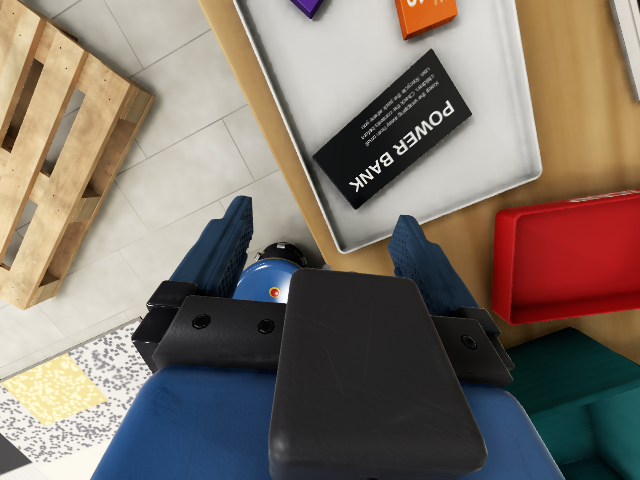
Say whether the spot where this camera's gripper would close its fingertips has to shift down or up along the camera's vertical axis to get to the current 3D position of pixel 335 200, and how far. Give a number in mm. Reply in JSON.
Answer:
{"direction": "up", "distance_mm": 32}

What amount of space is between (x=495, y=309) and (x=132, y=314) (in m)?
1.642

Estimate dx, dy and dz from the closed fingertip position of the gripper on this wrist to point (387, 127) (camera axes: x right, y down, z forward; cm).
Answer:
(6.1, -9.6, 6.5)

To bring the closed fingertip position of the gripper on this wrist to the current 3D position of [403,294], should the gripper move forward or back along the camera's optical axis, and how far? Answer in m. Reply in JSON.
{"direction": "back", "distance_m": 0.104}

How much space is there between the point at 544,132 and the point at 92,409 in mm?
2370

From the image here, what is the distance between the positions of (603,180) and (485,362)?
1.089 ft

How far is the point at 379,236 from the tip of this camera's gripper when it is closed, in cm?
11.8

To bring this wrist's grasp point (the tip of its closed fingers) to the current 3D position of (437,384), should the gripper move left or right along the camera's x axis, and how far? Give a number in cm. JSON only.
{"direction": "right", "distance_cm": 1.6}

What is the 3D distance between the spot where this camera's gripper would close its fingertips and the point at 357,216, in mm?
109

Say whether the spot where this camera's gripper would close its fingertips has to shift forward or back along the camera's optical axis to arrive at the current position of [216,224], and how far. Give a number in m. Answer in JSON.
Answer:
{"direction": "back", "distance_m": 0.041}

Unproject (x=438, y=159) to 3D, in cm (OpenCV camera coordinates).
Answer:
(12.3, -8.4, 24.3)

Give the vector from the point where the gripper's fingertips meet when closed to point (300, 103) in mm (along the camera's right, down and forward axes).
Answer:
(-22, -123, 72)

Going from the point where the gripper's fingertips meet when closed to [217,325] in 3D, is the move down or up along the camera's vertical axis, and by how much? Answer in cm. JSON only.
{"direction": "down", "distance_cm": 3.5}

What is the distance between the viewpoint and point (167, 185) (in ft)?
3.649

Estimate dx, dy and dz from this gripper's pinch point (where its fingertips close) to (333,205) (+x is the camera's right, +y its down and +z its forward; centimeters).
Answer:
(1.2, -2.7, 9.8)

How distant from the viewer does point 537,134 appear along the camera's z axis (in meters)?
0.240

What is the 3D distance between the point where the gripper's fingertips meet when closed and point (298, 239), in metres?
1.029

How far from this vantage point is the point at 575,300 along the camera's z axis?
283 mm

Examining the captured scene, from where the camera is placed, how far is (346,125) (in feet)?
0.731

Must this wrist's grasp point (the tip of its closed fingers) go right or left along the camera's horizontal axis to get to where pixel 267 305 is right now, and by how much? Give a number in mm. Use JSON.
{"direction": "left", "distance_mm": 19}
